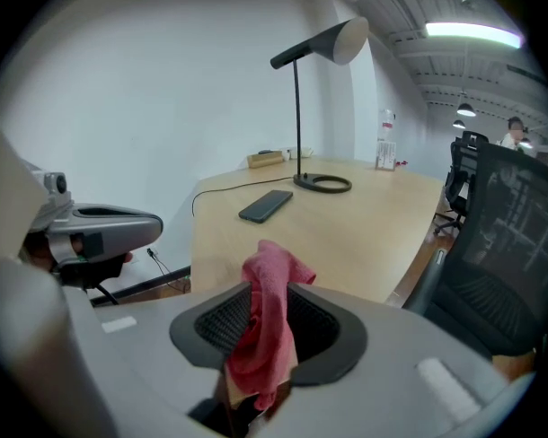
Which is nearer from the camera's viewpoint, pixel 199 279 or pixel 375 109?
pixel 199 279

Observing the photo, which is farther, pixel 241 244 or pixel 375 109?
pixel 375 109

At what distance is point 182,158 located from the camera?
0.740 m

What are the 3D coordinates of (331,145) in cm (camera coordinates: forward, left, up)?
(124.3, -58.9, 75.2)

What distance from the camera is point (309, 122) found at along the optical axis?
41.09 inches

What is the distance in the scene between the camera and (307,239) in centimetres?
22.8

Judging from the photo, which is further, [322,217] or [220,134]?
[220,134]

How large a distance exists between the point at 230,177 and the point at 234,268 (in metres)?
0.656

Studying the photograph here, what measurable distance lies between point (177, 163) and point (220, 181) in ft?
1.256

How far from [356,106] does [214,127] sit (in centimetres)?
119.4

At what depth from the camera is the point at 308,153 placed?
1014 millimetres

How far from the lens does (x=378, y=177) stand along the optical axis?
0.471 meters

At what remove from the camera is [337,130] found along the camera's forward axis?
3.658 feet

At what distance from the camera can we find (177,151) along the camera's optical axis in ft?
2.315

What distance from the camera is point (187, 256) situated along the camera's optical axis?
101.4 centimetres

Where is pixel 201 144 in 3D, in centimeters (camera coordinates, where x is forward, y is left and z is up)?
(76.3, 47.3, 48.6)

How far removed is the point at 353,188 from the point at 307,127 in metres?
0.974
